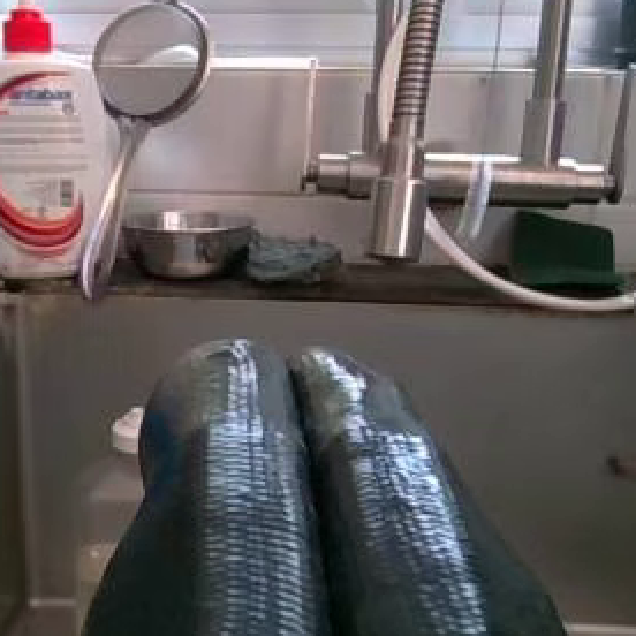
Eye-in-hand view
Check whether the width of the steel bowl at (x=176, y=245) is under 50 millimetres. No
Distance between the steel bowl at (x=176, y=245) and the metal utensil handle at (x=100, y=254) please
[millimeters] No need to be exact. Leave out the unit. 48
